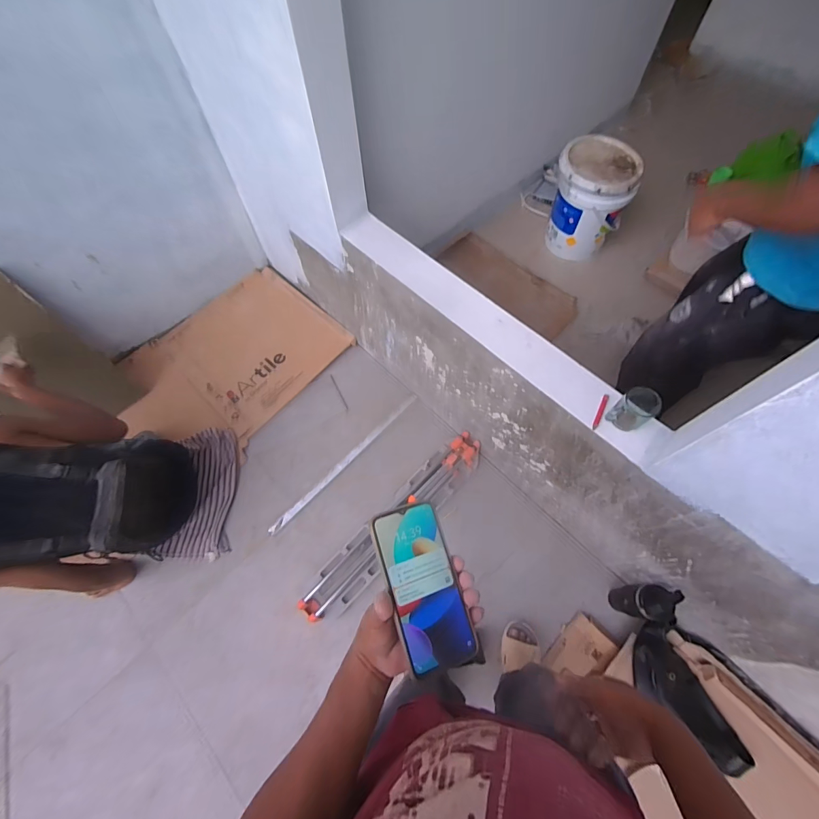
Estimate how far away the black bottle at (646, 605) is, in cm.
107.6
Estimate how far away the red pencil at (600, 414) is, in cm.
85.5
